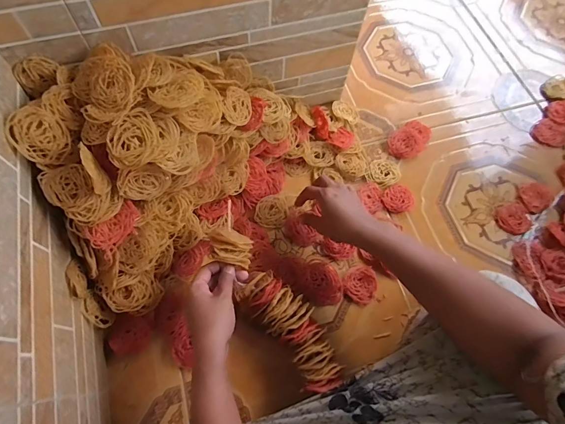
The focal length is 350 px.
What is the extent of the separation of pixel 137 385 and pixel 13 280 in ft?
0.818

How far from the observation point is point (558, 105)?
2.385 feet

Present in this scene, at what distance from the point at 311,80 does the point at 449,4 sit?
51.9cm

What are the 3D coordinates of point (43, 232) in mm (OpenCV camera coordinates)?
(-291, 24, 419)

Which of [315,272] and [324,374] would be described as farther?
[315,272]

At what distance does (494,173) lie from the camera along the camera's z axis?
2.207 feet

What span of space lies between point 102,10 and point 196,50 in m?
0.131

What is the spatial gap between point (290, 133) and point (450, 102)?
1.161 ft

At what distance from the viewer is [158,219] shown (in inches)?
17.58

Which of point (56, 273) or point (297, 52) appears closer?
point (56, 273)

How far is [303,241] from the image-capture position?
1.957 feet

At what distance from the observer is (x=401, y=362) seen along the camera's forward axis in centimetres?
44.0

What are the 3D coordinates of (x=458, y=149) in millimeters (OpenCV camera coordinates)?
(339, -122, 692)

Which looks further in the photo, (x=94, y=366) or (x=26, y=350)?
(x=94, y=366)

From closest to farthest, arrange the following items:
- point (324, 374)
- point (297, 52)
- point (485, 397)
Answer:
point (485, 397) < point (324, 374) < point (297, 52)

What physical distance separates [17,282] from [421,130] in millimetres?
677

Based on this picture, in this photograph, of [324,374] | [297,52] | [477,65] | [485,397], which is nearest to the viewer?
[485,397]

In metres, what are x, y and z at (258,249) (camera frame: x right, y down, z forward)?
(-0.039, 0.061, 0.569)

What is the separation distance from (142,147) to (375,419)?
16.26 inches

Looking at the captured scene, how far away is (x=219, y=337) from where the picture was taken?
0.400m

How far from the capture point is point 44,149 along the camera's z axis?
15.99 inches

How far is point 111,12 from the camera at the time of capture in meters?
0.425

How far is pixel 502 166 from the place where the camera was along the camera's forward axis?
684mm
